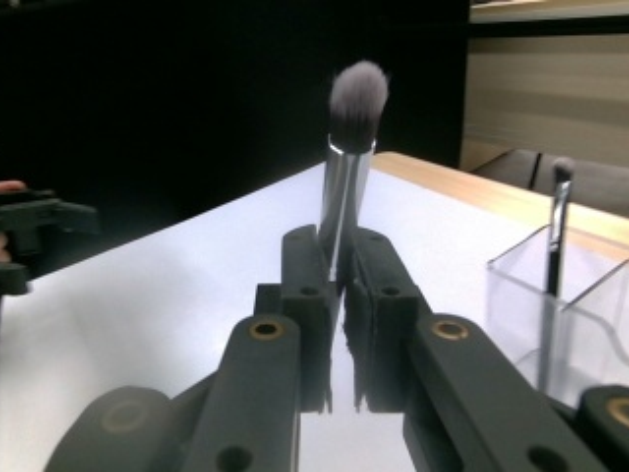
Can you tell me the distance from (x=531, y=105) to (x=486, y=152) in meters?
0.574

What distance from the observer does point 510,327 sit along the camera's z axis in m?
0.237

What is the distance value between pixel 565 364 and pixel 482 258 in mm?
193

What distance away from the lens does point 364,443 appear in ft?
0.869

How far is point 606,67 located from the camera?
4.181ft

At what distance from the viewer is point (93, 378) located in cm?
35.0

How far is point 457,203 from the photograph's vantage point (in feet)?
1.621

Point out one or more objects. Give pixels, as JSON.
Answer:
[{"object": "makeup brush", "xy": [350, 148]}]

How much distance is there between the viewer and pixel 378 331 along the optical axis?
77 mm

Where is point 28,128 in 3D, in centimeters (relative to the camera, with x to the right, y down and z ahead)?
(-65.3, -24.5, 93.5)

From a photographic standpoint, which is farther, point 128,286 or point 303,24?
point 303,24

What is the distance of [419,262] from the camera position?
0.411 metres

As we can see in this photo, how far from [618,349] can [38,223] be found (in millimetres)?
419

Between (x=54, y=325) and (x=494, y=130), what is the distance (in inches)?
64.74

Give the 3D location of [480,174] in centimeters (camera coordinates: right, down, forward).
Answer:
(77.8, -29.2, 204.1)

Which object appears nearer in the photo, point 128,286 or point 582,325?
point 582,325

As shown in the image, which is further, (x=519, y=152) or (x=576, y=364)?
(x=519, y=152)

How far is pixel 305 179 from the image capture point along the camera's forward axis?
0.628m
